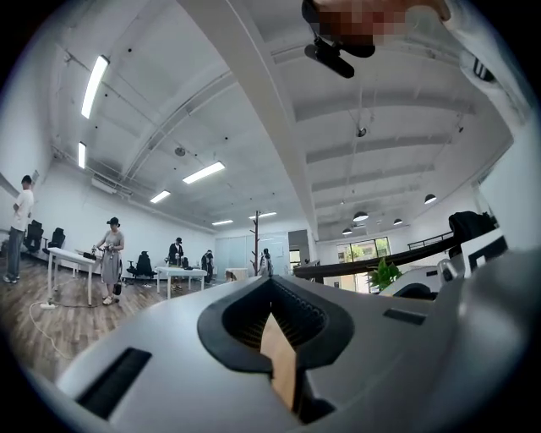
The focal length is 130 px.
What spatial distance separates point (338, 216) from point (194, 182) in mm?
6902

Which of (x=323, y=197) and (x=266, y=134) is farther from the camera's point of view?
(x=323, y=197)

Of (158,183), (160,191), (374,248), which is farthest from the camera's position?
(374,248)

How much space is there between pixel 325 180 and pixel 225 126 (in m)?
3.671

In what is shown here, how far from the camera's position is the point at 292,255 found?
5.546m

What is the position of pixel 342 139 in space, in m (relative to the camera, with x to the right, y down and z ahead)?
(1.862, -1.946, 2.752)

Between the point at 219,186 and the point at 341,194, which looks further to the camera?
the point at 341,194

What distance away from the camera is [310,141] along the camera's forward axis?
2920 mm

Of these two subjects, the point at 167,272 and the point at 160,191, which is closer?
the point at 167,272

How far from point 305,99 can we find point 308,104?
0.134 meters

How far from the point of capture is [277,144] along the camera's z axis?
1209 millimetres

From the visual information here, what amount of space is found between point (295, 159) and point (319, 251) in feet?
19.985

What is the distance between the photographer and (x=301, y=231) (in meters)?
5.751

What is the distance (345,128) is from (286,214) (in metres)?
4.324

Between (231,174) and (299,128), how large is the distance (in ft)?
7.998

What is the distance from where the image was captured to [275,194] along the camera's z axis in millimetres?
5178

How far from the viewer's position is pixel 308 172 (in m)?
3.984

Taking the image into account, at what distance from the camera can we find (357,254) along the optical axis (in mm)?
5638

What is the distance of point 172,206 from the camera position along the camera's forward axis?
478.4 centimetres

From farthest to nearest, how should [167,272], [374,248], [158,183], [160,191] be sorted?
1. [374,248]
2. [160,191]
3. [158,183]
4. [167,272]

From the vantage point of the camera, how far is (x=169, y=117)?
65.62 inches

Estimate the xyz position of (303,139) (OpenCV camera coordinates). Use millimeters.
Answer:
(808, -1870, 2843)

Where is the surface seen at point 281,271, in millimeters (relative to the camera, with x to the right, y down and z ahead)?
(478, 2521, 5412)
